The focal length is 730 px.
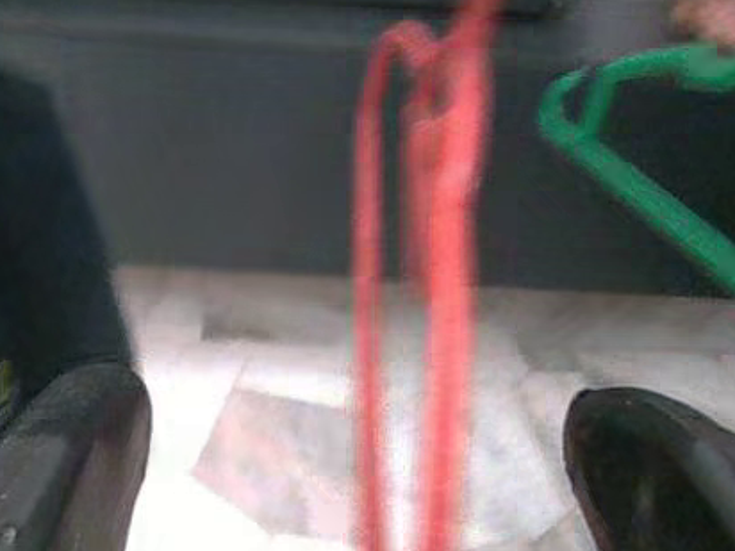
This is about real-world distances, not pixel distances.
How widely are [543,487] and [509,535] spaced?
11.0 cm

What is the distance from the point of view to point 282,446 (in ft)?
3.461

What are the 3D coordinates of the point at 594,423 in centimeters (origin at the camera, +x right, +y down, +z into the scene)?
(2.9, 1.9, 9.5)

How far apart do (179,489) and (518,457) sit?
508 millimetres

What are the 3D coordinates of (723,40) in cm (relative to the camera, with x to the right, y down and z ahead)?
(47.1, -31.2, 104.6)

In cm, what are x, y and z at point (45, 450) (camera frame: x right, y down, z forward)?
(-3.2, 1.7, 6.8)

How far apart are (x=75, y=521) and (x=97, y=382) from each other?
25 mm

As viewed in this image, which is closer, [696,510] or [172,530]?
[696,510]

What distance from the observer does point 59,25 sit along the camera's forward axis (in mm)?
816

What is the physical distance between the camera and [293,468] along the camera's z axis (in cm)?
102.5

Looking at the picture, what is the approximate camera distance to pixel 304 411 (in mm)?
1123

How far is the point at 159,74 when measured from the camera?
853mm

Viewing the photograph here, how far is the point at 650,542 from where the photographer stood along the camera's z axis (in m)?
0.081

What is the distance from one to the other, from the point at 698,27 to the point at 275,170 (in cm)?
62.1

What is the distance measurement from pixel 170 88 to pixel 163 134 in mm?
60

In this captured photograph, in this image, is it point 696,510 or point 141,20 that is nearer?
point 696,510

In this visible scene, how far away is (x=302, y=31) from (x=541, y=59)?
27.8 cm

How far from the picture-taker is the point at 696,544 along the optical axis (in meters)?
0.073

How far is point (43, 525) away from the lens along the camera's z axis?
0.059 meters

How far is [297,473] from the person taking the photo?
1.017 metres
